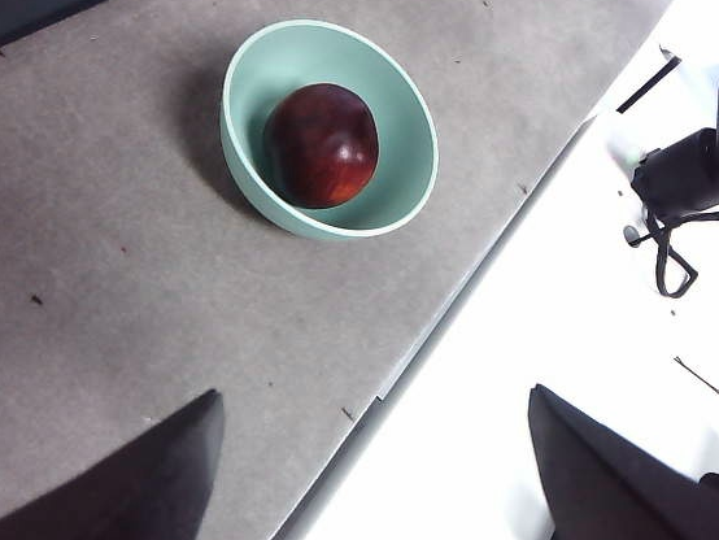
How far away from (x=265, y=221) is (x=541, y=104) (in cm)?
26.7

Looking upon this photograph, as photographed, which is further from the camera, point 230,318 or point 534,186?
point 534,186

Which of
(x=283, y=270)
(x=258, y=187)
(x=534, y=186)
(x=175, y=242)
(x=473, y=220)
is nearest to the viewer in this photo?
(x=258, y=187)

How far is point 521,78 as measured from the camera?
1.539 ft

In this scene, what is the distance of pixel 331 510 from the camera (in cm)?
30.2

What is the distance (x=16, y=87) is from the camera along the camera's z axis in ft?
0.937

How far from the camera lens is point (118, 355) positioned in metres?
0.276

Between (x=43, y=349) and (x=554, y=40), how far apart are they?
45.4 centimetres

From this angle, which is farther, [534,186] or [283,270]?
[534,186]

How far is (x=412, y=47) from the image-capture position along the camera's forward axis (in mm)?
421

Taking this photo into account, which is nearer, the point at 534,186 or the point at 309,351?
the point at 309,351

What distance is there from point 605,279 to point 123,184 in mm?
344

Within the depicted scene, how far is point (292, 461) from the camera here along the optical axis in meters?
0.299

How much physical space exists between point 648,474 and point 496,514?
28.9 centimetres

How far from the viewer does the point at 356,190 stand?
315mm

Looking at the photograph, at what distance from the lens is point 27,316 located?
263mm

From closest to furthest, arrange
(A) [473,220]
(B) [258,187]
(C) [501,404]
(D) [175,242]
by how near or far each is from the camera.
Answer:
(B) [258,187]
(D) [175,242]
(C) [501,404]
(A) [473,220]

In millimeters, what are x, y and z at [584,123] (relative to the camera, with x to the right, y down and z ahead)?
(194, -126, 501)

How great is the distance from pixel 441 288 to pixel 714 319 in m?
0.284

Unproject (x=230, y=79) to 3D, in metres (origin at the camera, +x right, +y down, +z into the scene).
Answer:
(-0.060, -0.089, 0.278)

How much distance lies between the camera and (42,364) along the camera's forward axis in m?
0.260

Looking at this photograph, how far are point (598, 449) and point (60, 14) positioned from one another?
1.063 feet

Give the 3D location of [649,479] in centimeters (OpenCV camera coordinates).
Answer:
(4.1, 2.9, 8.2)
